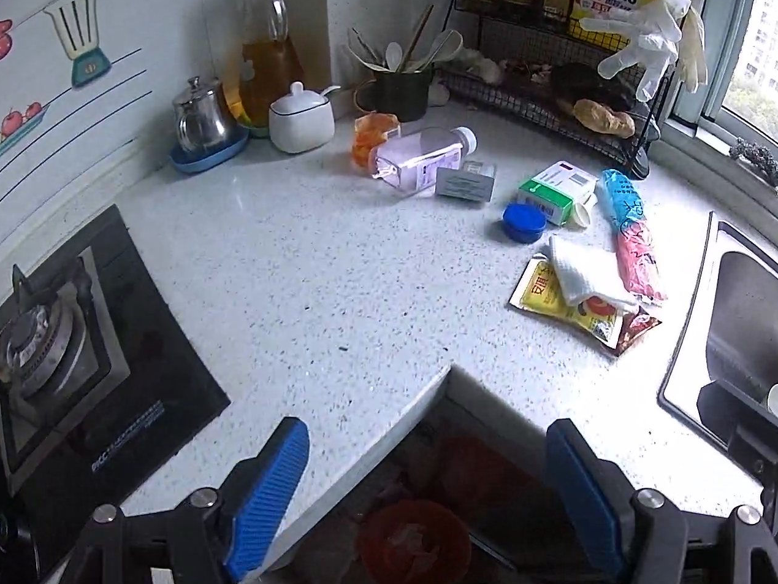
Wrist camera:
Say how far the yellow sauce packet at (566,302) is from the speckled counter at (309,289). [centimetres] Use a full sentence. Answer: Measured point to point, the yellow sauce packet at (566,302) and the speckled counter at (309,289) are 22.7 cm apart.
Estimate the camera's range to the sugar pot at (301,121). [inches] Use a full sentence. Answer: The sugar pot at (301,121) is at a depth of 17.0 in.
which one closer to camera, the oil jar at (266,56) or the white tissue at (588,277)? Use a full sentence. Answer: Measured from the camera, the closer of the oil jar at (266,56) and the white tissue at (588,277) is the white tissue.
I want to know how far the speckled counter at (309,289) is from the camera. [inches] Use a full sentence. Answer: The speckled counter at (309,289) appears at a camera distance of 12.8 in.
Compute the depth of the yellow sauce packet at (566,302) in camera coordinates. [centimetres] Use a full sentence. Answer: The yellow sauce packet at (566,302) lies at roughly 31.0 cm from the camera.
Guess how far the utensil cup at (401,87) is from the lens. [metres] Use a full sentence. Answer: The z-distance from the camera to the utensil cup at (401,87) is 0.497 m.
